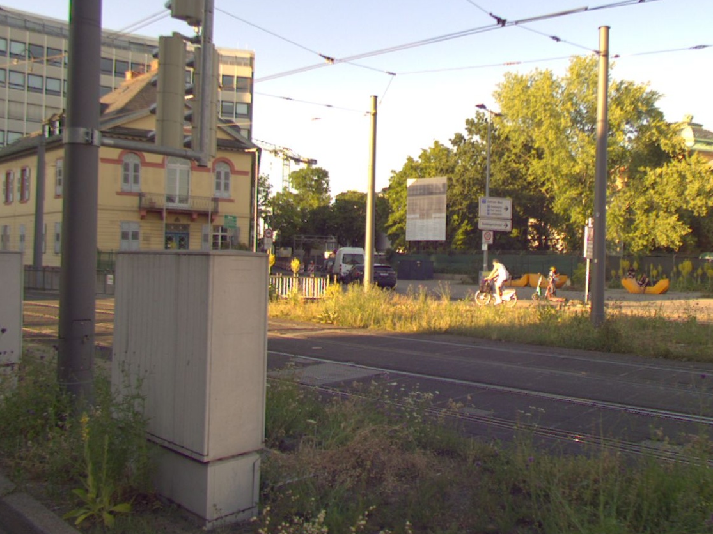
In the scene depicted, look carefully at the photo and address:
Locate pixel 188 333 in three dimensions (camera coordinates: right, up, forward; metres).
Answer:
(-3.24, -1.25, 12.85)

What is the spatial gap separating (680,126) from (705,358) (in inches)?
2195

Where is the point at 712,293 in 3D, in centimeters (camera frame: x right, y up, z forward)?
(2109, -156, 3624)

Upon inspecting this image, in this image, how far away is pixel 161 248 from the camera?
3.72m

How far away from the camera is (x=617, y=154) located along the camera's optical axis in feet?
186

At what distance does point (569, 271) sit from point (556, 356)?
42.2m

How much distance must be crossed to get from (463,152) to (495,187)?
524cm

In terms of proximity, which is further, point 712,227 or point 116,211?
point 712,227

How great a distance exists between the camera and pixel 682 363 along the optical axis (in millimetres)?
9440

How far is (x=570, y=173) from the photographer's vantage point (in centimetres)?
5833

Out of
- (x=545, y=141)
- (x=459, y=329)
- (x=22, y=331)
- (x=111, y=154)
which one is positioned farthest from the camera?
(x=545, y=141)

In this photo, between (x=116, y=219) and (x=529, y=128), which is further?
(x=529, y=128)

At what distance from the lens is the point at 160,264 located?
3712 millimetres

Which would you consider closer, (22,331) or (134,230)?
(22,331)

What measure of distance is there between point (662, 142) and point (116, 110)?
46.6 m

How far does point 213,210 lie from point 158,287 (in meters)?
40.5

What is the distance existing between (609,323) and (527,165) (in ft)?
184

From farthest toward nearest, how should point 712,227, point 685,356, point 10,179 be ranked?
1. point 712,227
2. point 10,179
3. point 685,356

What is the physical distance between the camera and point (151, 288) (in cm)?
380

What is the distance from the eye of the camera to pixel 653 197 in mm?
57136

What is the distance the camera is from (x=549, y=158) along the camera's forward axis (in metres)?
58.4

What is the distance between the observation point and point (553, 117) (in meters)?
57.0

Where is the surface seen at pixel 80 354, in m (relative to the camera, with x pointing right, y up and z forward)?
(-4.08, -1.26, 9.95)
